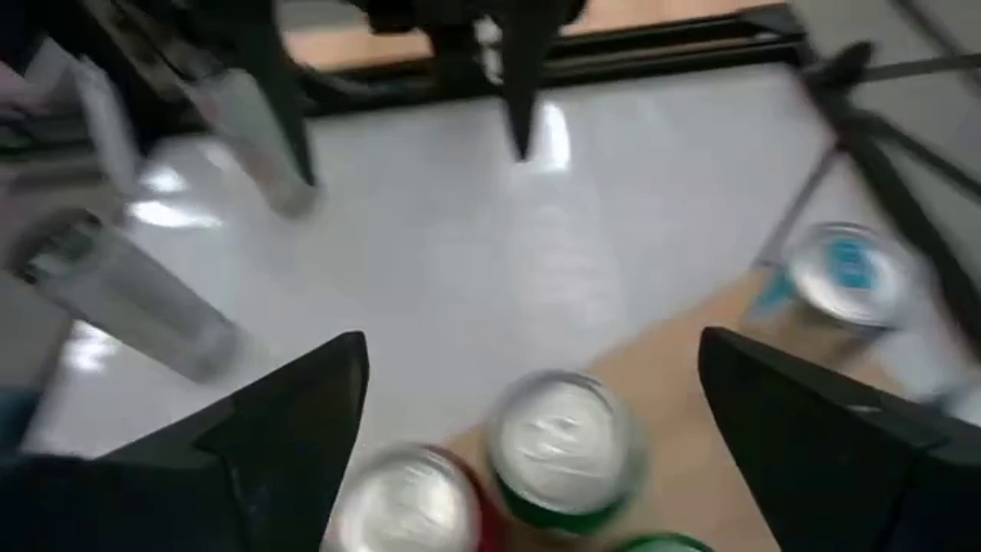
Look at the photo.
Quick one: is the green can at (560, 446) under 1 inch wide? Yes or no?
No.
How far off is the green can at (560, 446) from whoever took this picture? Measure in inches.
7.7
